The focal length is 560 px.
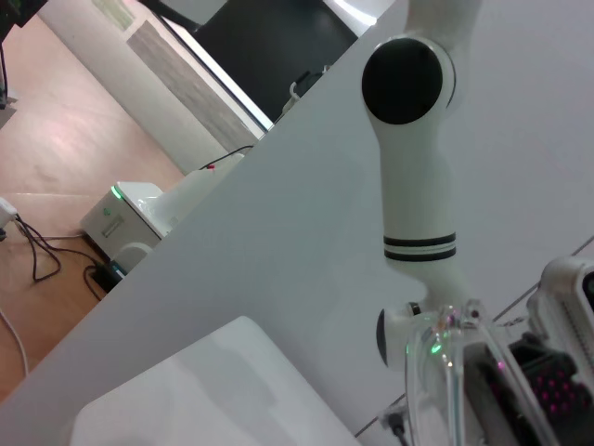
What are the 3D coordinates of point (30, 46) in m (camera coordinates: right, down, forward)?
(-1.470, -0.957, 3.055)

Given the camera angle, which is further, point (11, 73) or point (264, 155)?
point (11, 73)

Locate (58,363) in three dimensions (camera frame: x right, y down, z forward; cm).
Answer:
(-39.5, 22.4, 91.4)

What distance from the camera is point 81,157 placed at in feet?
8.63

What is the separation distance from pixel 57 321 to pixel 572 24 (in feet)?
5.13

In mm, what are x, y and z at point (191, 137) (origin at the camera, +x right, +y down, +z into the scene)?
(-795, -617, 4010)

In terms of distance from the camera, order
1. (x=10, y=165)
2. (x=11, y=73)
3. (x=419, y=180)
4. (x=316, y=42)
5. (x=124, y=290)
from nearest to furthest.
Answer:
(x=419, y=180) → (x=124, y=290) → (x=10, y=165) → (x=11, y=73) → (x=316, y=42)

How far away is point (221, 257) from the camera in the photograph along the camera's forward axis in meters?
0.82

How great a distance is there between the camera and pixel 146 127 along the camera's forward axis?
12.373 ft

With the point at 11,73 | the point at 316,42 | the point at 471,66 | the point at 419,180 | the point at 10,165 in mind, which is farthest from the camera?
the point at 316,42

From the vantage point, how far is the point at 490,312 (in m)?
0.72

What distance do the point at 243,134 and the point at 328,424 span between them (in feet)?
12.81

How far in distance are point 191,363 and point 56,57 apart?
3178mm

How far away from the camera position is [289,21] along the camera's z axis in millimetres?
4157

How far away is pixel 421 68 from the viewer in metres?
0.36

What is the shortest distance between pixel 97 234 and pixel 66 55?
178.3 cm

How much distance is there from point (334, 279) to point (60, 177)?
1904 millimetres

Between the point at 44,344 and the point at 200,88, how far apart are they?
320.9 cm

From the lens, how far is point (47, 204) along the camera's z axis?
212.5cm

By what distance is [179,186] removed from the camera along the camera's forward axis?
2.13 metres

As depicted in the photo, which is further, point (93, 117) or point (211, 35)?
point (211, 35)

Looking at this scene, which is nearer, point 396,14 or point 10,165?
point 396,14

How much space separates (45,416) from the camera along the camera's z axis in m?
0.92
